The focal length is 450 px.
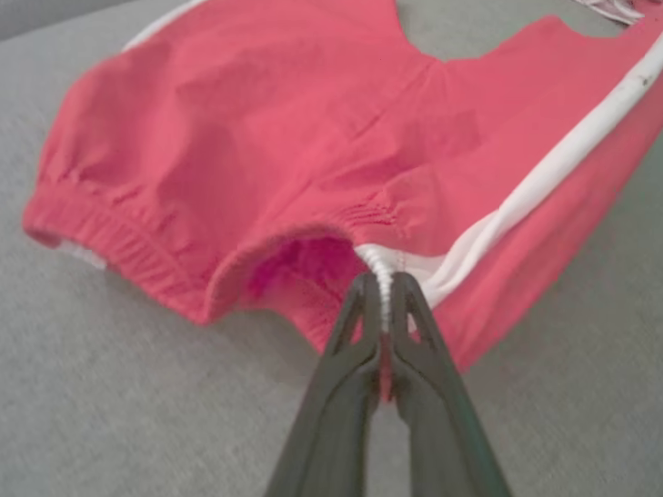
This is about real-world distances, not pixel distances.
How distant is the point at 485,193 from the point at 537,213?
0.022 meters

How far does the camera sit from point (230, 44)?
0.282 meters

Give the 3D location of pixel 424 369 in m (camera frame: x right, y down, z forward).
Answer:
(0.016, 0.022, 0.078)

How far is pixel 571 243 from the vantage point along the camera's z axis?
0.443ft

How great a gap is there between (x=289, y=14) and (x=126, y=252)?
8.88 inches

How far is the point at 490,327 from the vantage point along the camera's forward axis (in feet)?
0.391

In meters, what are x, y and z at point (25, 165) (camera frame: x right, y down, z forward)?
(-0.155, -0.042, 0.242)

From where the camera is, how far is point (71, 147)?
19.2cm

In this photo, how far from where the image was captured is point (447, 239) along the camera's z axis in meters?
0.128

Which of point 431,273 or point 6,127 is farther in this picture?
point 6,127

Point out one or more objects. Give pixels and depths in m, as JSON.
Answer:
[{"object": "garment", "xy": [275, 109], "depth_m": 0.252}]

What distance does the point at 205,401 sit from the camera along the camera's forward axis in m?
0.176

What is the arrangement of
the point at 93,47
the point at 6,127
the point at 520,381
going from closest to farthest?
1. the point at 520,381
2. the point at 6,127
3. the point at 93,47

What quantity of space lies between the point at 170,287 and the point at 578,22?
1.258 feet

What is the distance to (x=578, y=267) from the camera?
21.9cm

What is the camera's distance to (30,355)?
18.4 centimetres

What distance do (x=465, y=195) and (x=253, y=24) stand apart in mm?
227

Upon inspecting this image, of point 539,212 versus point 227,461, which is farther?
point 227,461
